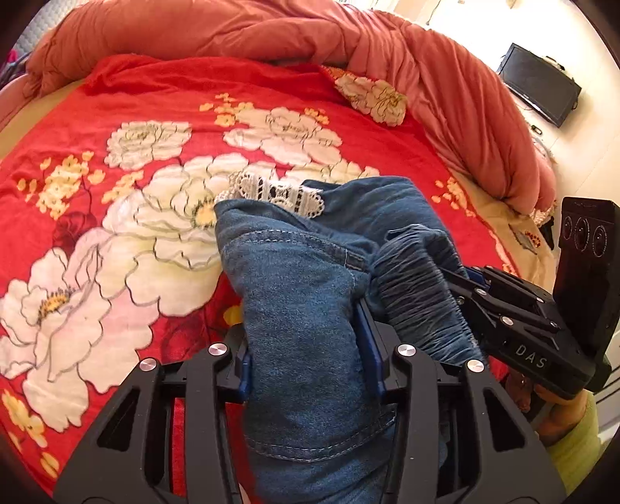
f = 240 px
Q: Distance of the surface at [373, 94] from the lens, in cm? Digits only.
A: 39.9
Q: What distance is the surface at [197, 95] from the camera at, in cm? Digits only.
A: 31.3
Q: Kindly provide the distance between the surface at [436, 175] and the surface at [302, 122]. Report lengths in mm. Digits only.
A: 254
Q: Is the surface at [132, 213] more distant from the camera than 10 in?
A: no
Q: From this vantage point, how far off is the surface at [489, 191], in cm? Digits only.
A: 50.8
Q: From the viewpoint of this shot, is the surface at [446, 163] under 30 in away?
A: yes
